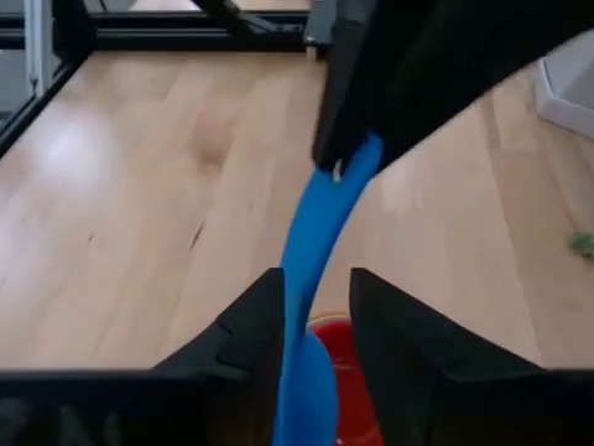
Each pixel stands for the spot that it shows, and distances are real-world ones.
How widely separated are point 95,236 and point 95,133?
0.14 m

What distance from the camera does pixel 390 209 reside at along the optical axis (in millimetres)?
326

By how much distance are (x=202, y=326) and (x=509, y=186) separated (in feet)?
0.88

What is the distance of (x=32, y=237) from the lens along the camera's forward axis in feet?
1.06

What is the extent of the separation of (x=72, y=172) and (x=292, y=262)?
338 millimetres

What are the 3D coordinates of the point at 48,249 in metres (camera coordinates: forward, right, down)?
(0.314, -0.199, 0.021)

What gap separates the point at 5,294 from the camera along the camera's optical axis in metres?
0.29

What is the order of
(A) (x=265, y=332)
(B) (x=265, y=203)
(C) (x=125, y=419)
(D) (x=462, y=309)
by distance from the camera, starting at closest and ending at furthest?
(C) (x=125, y=419)
(A) (x=265, y=332)
(D) (x=462, y=309)
(B) (x=265, y=203)

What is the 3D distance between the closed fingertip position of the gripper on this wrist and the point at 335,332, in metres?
0.10

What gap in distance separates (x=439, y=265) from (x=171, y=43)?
0.43 meters

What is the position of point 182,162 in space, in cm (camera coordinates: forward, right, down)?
(37.3, -10.7, -5.6)

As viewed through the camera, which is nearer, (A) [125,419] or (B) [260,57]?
(A) [125,419]

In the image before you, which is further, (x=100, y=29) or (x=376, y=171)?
(x=100, y=29)

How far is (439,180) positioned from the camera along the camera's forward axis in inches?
13.58

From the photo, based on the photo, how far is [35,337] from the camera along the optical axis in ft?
0.88

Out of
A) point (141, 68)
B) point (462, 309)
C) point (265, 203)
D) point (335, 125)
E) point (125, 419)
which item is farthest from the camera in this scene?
point (141, 68)

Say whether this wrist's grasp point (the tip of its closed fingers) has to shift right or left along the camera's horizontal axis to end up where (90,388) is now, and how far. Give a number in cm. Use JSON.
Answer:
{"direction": "left", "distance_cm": 2.4}

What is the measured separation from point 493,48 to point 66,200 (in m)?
0.36

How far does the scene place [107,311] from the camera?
0.911ft

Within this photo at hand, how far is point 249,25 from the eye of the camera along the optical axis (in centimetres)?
48.2

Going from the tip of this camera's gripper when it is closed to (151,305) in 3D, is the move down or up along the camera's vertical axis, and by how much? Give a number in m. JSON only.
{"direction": "down", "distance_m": 0.040}

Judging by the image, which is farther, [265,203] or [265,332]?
[265,203]

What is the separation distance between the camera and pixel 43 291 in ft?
0.95

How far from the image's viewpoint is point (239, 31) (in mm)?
483

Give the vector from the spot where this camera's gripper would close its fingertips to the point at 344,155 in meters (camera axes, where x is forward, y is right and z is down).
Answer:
(-0.009, 0.005, -0.035)

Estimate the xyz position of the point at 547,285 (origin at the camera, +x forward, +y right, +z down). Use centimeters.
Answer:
(27.8, 17.2, 4.3)

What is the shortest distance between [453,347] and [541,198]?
316 mm
